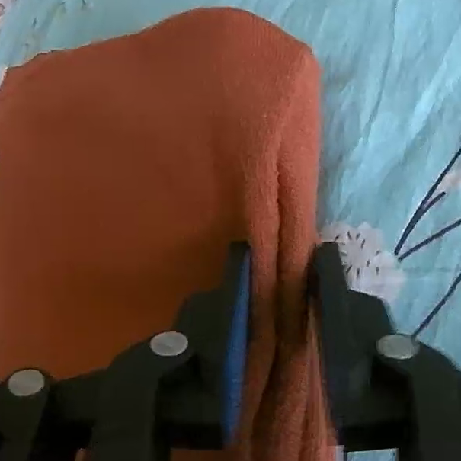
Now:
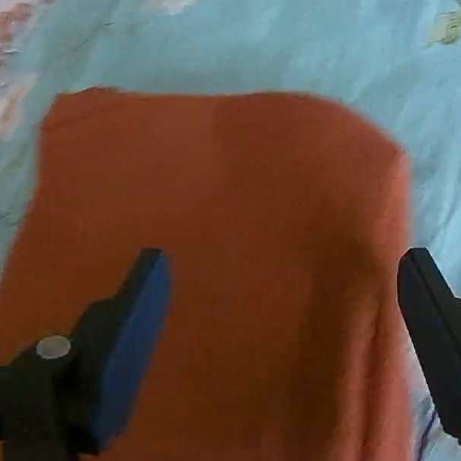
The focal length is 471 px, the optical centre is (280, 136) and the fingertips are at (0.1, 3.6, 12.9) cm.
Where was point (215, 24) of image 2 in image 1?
out of view
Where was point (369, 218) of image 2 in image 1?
[272, 120]
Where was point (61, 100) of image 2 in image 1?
[10, 73]
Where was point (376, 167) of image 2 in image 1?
[279, 65]
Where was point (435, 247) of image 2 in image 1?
[356, 157]
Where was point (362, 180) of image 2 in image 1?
[263, 81]
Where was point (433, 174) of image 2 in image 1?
[354, 77]
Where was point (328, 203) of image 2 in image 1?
[229, 112]
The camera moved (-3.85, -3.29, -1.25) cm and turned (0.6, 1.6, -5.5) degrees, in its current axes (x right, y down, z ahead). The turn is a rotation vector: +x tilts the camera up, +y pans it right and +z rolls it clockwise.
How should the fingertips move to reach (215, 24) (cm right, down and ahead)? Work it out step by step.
In image 1: out of view, so can't triangulate
Depth ≈ 30.0 cm
Right of the camera ≈ -4.2 cm
Down from the camera ≈ -7.4 cm
From the fingertips = (right, down, depth) − fingertips = (-4.2, -7.4, 30.0) − (0.1, 3.6, 12.9) = (-4.3, -11.0, 17.1) cm
Between the fingers? no
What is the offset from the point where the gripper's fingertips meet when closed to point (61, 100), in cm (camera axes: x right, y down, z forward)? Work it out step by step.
In image 1: (10, 73)
Lens distortion: too large to triangulate
Depth ≈ 27.6 cm
Right of the camera ≈ -13.9 cm
Down from the camera ≈ -2.3 cm
From the fingertips = (right, down, depth) − fingertips = (-13.9, -2.3, 27.6) − (0.1, 3.6, 12.9) = (-14.0, -5.9, 14.7) cm
Between the fingers? no
